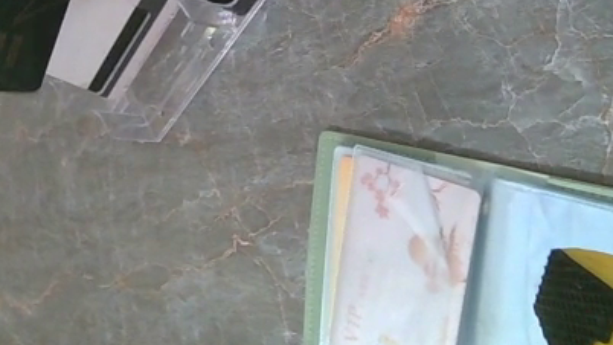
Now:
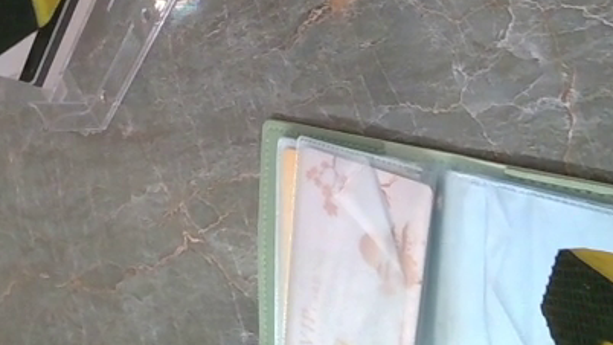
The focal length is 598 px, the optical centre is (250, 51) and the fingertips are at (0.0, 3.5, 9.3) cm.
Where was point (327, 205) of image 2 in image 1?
[379, 208]
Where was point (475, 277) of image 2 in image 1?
[516, 276]
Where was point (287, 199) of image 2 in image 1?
[340, 202]
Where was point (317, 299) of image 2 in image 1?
[365, 297]
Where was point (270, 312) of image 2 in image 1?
[316, 310]
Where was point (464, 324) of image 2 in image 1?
[504, 320]
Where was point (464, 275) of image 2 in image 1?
[506, 274]
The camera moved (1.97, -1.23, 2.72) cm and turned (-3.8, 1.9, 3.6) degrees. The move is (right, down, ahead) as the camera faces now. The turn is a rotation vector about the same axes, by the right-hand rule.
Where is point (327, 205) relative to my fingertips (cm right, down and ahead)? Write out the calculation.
Same point in image 1: (379, 208)
Lens distortion: small
With the camera's turn undone = (379, 208) rotated by (3.8, -1.9, -3.6) degrees = (365, 158)
Parallax in y = 158 − 205 = -47 px
Pixels from centre = 158 − 51 = 107 px
Depth = (focal length × move down − pixels from centre × move ahead) / parallax = (598 × (-1.23) − 107 × 2.72) / (-47) = (-735.54 − 291.04) / (-47) = -1026.58 / (-47) = 21.8 cm
Right of the camera = (x − centre x) × depth / focal length = (327 − 250) × 21.8 / 598 = 2.8 cm
Down from the camera = (y − centre y) × depth / focal length = (205 − 51) × 21.8 / 598 = 5.6 cm
From the fingertips = (right, down, depth) − fingertips = (2.8, 5.6, 21.8) − (0.0, 3.5, 9.3) = (2.8, 2.1, 12.5) cm
Between the fingers? no
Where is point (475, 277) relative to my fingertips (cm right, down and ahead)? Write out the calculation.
Same point in image 1: (516, 276)
Lens distortion: small
With the camera's turn undone = (516, 276) rotated by (3.8, -1.9, -3.6) degrees = (499, 213)
Parallax in y = 213 − 277 = -64 px
Pixels from centre = 213 − 51 = 162 px
Depth = (focal length × move down − pixels from centre × move ahead) / parallax = (598 × (-1.23) − 162 × 2.72) / (-64) = (-735.54 − 440.64) / (-64) = -1176.18 / (-64) = 18.4 cm
Right of the camera = (x − centre x) × depth / focal length = (475 − 250) × 18.4 / 598 = 6.9 cm
Down from the camera = (y − centre y) × depth / focal length = (277 − 51) × 18.4 / 598 = 7.0 cm
From the fingertips = (right, down, depth) − fingertips = (6.9, 7.0, 18.4) − (0.0, 3.5, 9.3) = (6.9, 3.5, 9.1) cm
Between the fingers? no
